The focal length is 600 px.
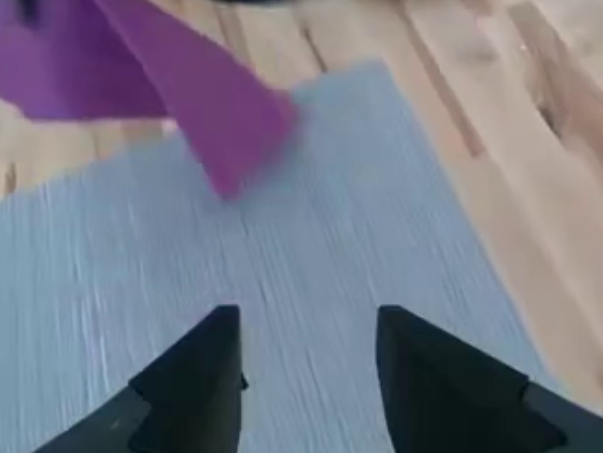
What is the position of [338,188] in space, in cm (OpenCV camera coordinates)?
(2.5, -2.7, 43.0)

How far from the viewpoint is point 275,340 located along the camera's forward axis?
0.382 metres

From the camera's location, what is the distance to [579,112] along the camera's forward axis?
0.425m

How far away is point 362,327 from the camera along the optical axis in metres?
0.376

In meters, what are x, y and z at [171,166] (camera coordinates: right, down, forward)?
(-0.103, -0.048, 0.470)

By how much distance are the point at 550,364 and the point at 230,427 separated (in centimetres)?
30.2

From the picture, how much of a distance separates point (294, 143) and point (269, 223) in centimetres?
7.0

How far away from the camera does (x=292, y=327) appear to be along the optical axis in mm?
384

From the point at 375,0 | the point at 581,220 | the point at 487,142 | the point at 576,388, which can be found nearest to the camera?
the point at 576,388

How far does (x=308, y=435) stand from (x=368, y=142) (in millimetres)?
211

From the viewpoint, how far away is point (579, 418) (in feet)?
0.224

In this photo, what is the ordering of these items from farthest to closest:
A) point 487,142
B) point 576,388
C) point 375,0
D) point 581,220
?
point 375,0
point 487,142
point 581,220
point 576,388

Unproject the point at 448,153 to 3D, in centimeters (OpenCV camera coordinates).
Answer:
(10.1, -5.1, 42.9)

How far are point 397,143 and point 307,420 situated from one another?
8.04 inches

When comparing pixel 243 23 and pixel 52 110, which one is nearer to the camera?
pixel 52 110

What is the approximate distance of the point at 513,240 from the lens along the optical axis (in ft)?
1.270

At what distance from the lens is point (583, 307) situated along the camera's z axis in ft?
1.175

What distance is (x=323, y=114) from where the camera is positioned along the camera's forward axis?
1.533 feet

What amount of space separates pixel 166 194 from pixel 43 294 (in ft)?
0.385

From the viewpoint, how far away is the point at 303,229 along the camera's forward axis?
41.9cm

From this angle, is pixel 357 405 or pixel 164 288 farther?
pixel 164 288

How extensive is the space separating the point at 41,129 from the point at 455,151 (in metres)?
0.352

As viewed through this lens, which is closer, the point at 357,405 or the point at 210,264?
the point at 357,405
